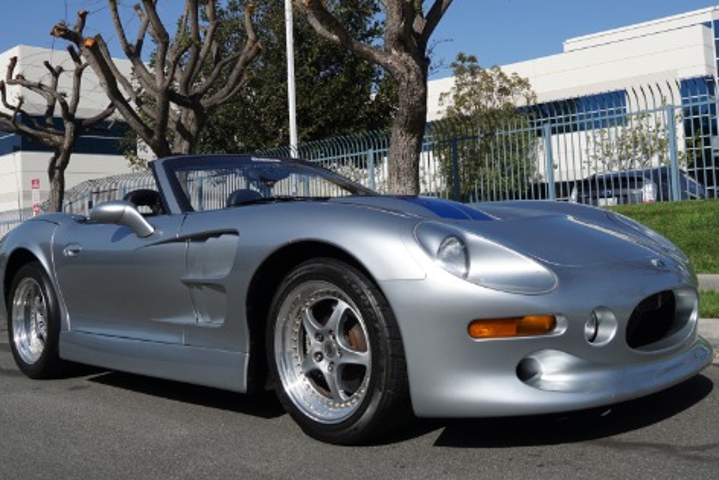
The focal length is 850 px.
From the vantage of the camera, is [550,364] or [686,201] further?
[686,201]

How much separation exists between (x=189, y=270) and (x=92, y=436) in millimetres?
918

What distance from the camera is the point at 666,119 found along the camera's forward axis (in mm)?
12568

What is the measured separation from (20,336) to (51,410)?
48.4 inches

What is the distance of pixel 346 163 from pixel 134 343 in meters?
11.2

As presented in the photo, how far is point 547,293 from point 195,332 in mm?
1775

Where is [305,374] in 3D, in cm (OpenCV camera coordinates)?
(-24, 60, 379)

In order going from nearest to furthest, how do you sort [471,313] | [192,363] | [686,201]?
1. [471,313]
2. [192,363]
3. [686,201]

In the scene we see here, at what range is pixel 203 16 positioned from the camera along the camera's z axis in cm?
2444

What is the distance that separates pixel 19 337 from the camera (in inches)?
226

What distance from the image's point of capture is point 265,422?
415 cm

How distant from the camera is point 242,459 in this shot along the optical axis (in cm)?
358

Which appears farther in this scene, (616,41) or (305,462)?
(616,41)

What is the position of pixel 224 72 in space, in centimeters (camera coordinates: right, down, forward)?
(-391, -486, 2458)

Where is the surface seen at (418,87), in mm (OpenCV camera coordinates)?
(762, -1979, 10967)

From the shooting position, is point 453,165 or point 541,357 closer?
point 541,357

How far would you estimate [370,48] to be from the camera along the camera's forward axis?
438 inches

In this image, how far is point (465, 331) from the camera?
3.23 metres

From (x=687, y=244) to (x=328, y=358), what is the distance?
8.38m

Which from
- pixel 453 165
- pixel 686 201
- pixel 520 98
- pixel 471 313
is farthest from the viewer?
pixel 520 98

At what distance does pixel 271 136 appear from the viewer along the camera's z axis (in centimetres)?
2490

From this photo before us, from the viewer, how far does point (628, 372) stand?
3333 millimetres

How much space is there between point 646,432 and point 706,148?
10.3 m
